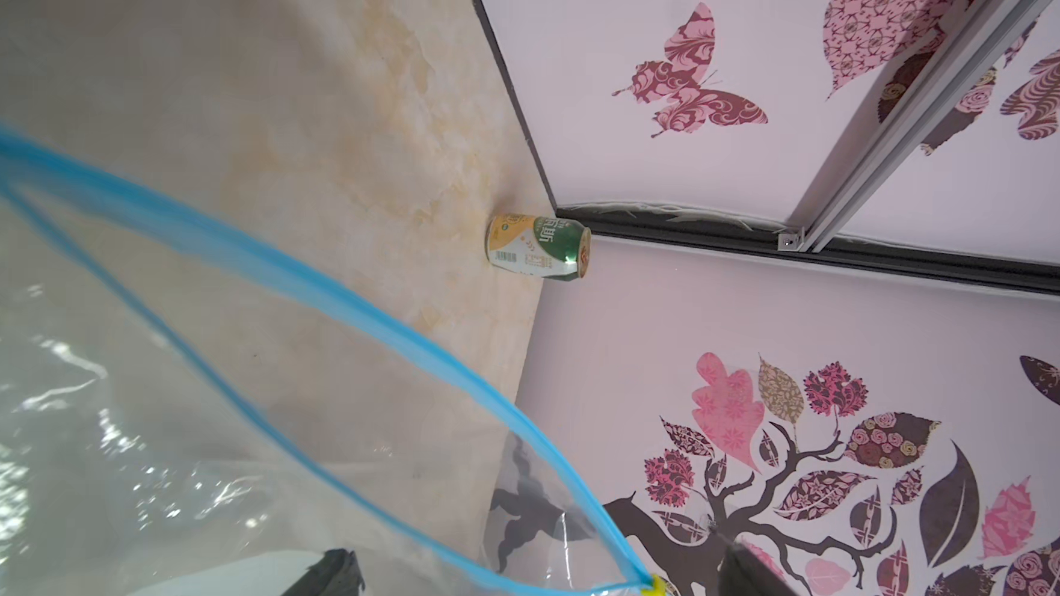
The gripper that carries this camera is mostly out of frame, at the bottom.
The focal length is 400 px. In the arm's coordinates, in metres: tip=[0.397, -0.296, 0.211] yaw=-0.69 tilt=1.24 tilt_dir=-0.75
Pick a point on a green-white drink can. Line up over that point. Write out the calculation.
Green-white drink can: at (538, 247)
Going straight down, the gripper lands at: (19, 400)
Offset right in the picture ≈ 0.364 m
Offset up in the picture ≈ -0.046 m, ignoring height (the point only appears above the landing spot because of the viewpoint)
Picture right, in the arm's axes = (cos(yaw), sin(yaw)) = (cos(-0.69), sin(-0.69)) = (0.771, -0.637)
Picture up, in the arm's axes = (-sin(yaw), cos(yaw)) = (0.637, 0.771)
Move = offset right × picture right + offset up × picture up = 0.364 × (0.771, -0.637) + (-0.046) × (0.637, 0.771) = (0.251, -0.267) m
Target = tip + move = (0.397, -0.296) + (0.251, -0.267) = (0.648, -0.563) m
Distance to move = √(0.251² + (-0.267)²) = 0.366 m
Already lined up (within 0.02 m)? 0.366 ≥ 0.02, so no
